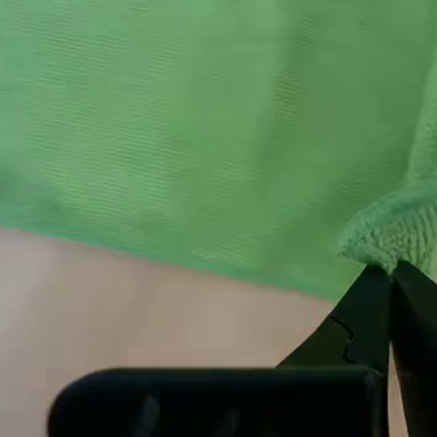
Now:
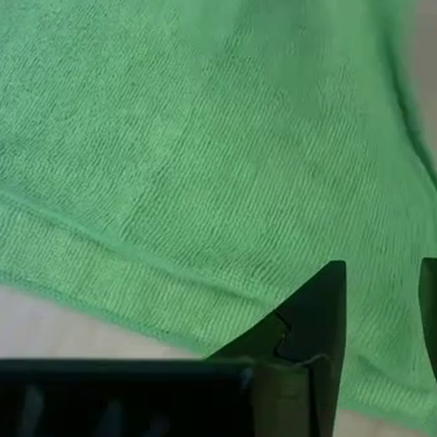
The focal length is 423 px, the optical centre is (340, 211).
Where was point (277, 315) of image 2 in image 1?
on the gripper
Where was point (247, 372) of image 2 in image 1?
on the gripper
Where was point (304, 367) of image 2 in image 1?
on the gripper
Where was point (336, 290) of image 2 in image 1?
on the gripper
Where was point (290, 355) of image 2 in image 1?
on the gripper
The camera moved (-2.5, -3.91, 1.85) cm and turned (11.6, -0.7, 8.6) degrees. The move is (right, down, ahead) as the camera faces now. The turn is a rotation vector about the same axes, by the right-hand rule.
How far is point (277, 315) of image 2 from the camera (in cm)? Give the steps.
Same point in image 1: it moves with the camera, so can't triangulate
Depth by eye ≈ 7.5 cm
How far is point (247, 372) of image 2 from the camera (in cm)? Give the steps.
Same point in image 1: it moves with the camera, so can't triangulate
Depth by eye ≈ 3.6 cm
